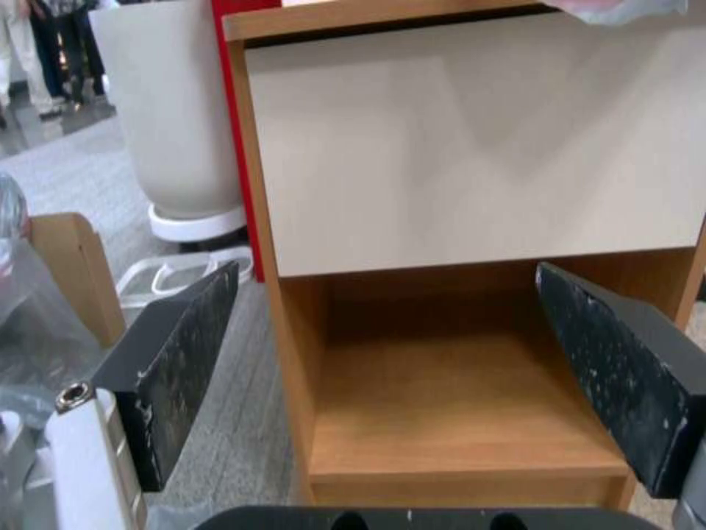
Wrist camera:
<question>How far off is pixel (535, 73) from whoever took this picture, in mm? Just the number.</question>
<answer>256</answer>
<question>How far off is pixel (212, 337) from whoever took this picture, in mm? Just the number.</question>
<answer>106</answer>
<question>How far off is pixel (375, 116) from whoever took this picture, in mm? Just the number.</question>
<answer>273</answer>
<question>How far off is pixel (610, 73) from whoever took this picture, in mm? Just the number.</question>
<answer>254</answer>
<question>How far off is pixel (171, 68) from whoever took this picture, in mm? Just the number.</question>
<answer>810</answer>
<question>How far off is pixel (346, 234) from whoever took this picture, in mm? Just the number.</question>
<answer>309</answer>
